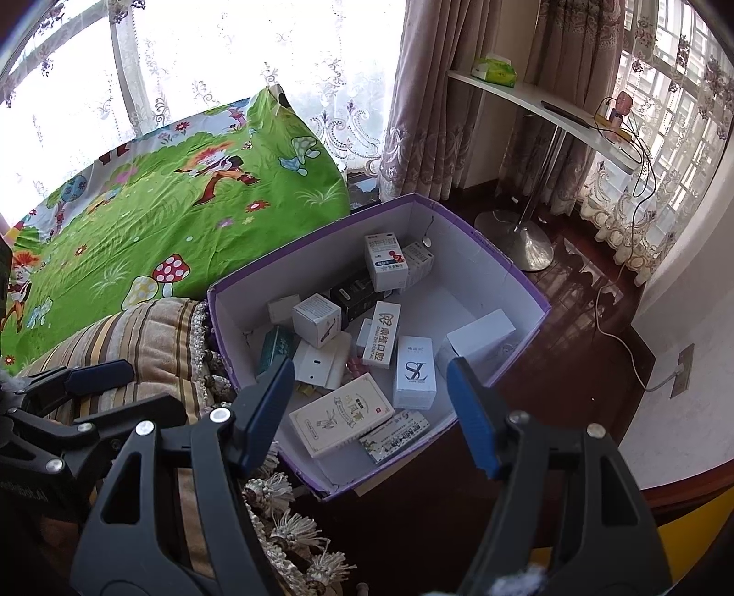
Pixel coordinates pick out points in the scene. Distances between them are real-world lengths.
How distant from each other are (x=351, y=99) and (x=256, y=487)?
1096mm

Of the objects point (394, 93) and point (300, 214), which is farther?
point (394, 93)

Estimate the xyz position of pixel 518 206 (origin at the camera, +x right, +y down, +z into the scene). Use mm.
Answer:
(847, -453, 1428)

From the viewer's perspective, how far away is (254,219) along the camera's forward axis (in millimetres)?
345

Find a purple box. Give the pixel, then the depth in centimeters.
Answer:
[314,248], 33.5 centimeters

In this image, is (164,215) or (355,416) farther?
(164,215)

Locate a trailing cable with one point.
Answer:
[625, 346]

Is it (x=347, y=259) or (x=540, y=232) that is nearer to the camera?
(x=347, y=259)

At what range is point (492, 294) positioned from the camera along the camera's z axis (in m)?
0.346

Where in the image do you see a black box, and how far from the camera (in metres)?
(356,291), 0.365 metres

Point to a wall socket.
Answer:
[681, 372]

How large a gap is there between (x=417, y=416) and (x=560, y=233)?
157.9cm

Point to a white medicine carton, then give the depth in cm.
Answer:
(386, 262), 34.4 cm

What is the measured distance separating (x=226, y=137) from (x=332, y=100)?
1.563ft

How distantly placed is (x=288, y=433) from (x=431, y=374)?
0.165 m

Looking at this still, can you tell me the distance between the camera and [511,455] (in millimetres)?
61

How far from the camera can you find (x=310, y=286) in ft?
1.222

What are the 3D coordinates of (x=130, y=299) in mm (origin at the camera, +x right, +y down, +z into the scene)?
(-308, 18, 262)

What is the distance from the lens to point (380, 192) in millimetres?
1201

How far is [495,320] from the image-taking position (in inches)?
12.33

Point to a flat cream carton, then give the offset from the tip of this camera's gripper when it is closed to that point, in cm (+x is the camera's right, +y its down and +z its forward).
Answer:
[342, 415], offset (-3.0, 9.2, 12.8)

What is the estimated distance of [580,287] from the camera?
1.141 m

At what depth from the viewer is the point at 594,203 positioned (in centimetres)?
111.9
